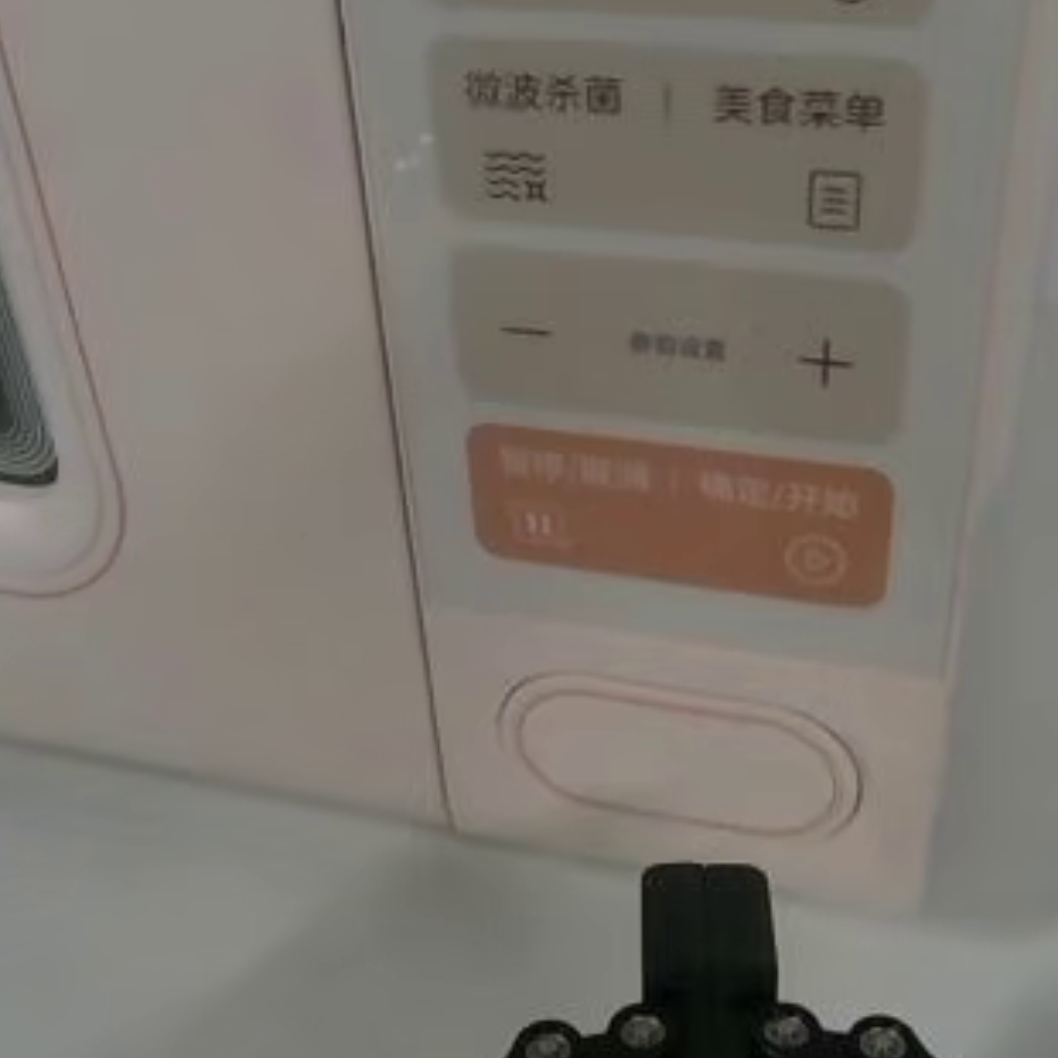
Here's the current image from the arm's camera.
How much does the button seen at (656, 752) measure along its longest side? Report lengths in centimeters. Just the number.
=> 5.6
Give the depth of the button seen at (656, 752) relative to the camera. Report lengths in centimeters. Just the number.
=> 21.0
